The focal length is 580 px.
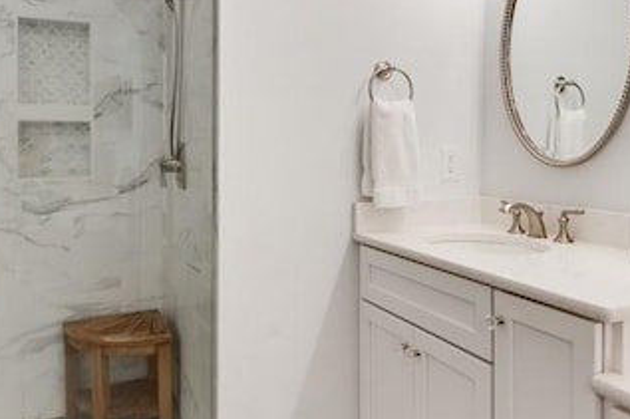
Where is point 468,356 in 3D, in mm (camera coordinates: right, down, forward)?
(379, 356, 1423)

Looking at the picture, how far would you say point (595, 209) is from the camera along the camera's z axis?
1.71 metres

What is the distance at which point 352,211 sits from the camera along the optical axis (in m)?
1.99

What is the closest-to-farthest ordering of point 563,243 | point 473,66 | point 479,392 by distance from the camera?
point 479,392, point 563,243, point 473,66

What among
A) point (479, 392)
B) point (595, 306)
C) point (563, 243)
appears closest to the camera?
point (595, 306)

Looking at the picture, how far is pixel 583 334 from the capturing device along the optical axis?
1080mm

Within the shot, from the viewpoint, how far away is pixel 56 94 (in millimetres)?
1817

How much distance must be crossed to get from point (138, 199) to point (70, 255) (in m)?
0.27

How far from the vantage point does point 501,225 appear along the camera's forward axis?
6.81 ft

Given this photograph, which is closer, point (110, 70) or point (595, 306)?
point (595, 306)

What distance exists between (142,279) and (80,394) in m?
0.42

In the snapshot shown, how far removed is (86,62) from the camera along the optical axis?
1825mm

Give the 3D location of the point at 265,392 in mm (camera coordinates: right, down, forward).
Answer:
(-154, 585, 1938)

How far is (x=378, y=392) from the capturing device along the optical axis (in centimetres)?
189

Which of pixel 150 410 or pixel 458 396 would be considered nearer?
pixel 458 396

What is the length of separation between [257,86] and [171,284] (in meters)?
0.73

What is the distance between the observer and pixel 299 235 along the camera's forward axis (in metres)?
1.93

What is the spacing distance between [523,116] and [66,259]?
5.25 ft

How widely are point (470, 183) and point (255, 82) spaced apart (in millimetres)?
911

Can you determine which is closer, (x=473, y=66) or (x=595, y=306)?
(x=595, y=306)

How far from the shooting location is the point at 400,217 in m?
2.03

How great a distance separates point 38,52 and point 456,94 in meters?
1.41

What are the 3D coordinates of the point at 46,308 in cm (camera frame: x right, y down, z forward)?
(-86, 31, 195)
